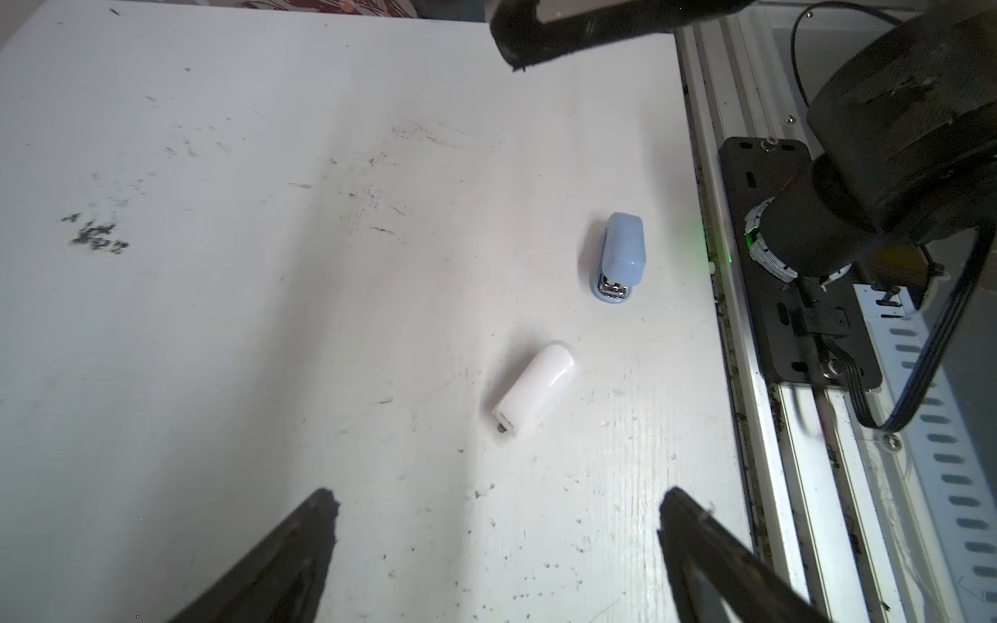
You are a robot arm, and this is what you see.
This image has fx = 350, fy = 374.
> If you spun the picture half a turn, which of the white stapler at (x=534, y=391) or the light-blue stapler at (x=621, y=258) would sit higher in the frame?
the white stapler
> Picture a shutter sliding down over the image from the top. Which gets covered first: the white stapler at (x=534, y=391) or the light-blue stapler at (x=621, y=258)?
the light-blue stapler
